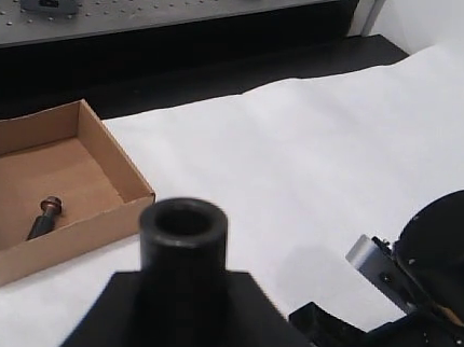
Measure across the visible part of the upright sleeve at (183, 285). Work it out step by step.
Real span ~ 1.7 cm
Edge pixels: (139, 285), (226, 285)
Span in the image = 226 - 139 = 87 px
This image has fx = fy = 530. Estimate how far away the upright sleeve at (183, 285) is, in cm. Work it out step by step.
Distance = focal length * real span / span in the image = 530 * 1.7 / 87 = 10.4 cm
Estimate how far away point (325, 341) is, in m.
0.307
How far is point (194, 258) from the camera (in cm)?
10.0
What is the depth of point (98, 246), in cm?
47.9
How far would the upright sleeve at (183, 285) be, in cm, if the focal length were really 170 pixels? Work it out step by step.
Distance = focal length * real span / span in the image = 170 * 1.7 / 87 = 3.3 cm
